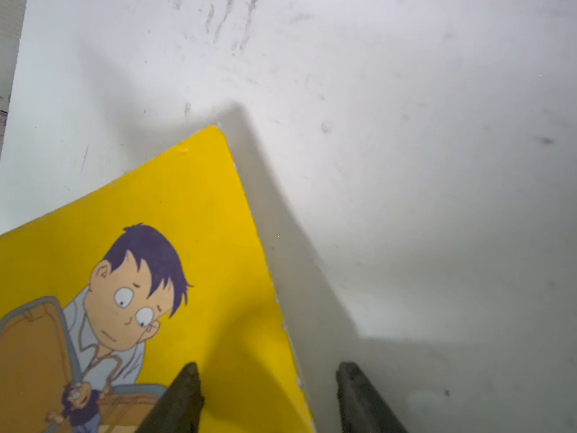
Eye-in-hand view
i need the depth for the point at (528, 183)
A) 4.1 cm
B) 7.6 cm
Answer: B
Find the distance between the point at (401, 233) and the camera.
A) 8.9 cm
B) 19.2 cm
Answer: A
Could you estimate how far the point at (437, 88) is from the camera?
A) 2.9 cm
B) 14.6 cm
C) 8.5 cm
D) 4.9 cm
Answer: C
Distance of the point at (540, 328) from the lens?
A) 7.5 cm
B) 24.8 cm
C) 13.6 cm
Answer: A
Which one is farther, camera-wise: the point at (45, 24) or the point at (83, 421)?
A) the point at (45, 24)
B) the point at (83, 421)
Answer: A
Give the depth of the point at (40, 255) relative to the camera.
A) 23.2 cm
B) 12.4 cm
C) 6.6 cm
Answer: B
